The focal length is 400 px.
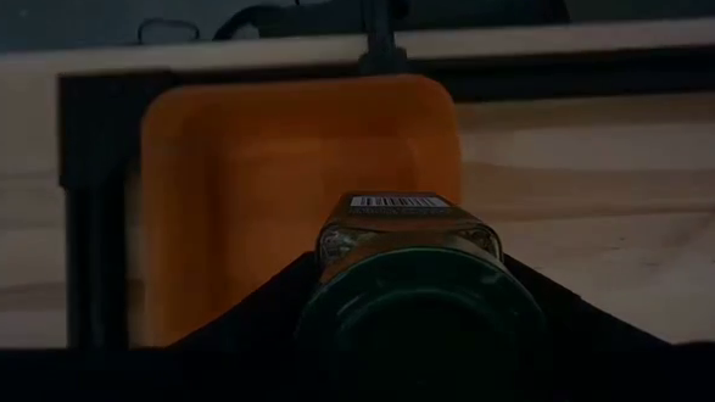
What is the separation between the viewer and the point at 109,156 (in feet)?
0.678

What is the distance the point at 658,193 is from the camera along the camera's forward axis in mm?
216

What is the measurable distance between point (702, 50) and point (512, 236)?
5.57 inches

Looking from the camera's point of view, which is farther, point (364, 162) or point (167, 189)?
point (364, 162)

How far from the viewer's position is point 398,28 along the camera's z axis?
0.224 metres

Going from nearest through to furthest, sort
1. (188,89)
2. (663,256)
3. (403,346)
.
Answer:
(403,346), (188,89), (663,256)

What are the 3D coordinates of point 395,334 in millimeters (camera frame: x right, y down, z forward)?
(6, 21, 61)

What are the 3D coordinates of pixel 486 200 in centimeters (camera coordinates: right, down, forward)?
(7.3, 0.0, 22.2)

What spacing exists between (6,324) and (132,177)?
0.378 ft

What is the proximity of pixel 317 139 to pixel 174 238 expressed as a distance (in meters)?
0.091

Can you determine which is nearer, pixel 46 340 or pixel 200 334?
pixel 200 334

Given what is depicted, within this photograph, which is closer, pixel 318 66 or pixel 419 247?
pixel 419 247

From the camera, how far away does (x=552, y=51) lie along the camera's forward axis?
0.214 m

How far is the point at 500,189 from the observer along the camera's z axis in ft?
0.726

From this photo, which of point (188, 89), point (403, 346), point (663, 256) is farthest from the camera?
point (663, 256)

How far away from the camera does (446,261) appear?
0.063 meters

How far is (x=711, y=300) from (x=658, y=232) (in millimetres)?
46

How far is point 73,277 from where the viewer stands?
0.211 metres

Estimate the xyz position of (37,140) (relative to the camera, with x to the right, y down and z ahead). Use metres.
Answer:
(-0.193, -0.036, 0.237)

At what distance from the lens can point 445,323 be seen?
0.061 m

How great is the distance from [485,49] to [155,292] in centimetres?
20.8

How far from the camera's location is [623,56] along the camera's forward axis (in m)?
0.211
